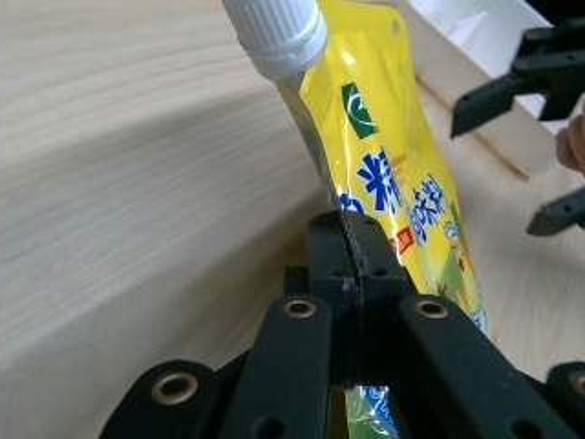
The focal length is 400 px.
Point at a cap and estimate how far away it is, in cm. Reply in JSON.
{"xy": [280, 32], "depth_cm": 9.1}
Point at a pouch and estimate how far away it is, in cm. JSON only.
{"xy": [393, 183], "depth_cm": 14.1}
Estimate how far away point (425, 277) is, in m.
0.14
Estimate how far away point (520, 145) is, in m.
0.38
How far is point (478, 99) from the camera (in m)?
0.20
